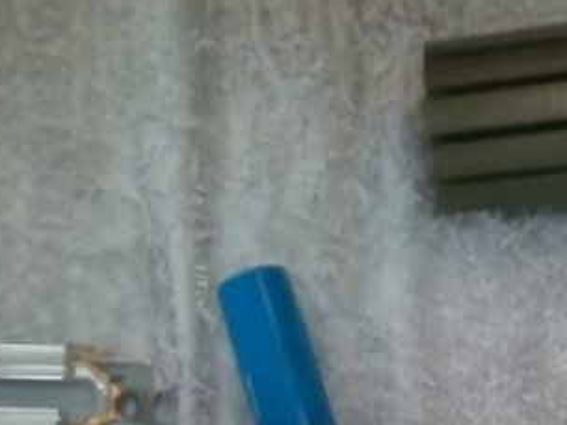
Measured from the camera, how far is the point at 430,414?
261 millimetres

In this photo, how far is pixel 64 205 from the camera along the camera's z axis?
0.300 metres

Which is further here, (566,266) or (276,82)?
(276,82)

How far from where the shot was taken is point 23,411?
25.9 centimetres

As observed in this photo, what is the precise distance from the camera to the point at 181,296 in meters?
0.283

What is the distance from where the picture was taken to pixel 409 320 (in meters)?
0.270

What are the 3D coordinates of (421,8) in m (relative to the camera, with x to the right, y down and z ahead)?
(0.035, -0.053, 0.297)

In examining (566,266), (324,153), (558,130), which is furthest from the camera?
(324,153)

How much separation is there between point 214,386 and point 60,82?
100 millimetres

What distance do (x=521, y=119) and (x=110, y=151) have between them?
0.113m

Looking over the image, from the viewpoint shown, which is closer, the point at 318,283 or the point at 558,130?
the point at 558,130

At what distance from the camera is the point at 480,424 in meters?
0.259

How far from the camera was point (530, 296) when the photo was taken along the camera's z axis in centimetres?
26.6

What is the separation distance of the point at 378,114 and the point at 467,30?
1.21 inches

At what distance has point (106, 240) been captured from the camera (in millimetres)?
294

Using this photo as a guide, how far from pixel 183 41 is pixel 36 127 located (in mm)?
47

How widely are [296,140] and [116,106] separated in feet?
0.171

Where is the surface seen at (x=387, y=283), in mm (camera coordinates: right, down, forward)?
(25, 17, 274)

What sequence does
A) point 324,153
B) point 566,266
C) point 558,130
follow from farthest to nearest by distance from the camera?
point 324,153 > point 566,266 > point 558,130

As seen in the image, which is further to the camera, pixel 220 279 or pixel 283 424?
pixel 220 279

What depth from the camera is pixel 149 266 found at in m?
0.289

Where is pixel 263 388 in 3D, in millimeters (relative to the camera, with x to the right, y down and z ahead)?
(-5, 40, 258)
